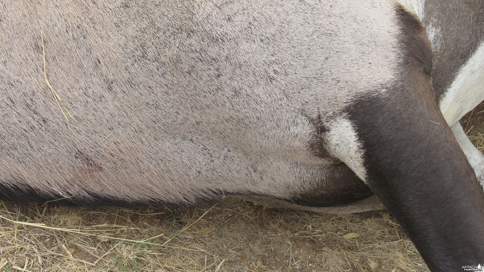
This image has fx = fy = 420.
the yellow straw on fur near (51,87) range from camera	75.2 centimeters
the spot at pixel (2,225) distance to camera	92.6 centimeters
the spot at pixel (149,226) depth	98.1 centimeters
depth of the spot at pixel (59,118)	76.8 centimeters
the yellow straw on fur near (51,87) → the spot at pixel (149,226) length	39.7 centimeters
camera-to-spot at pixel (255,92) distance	74.0 centimeters
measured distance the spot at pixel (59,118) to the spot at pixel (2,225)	33.9 centimeters
